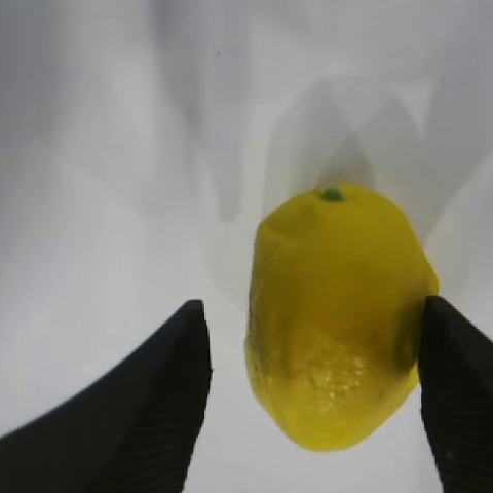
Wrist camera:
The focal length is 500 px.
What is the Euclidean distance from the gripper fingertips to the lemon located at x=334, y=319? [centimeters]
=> 1.0 cm
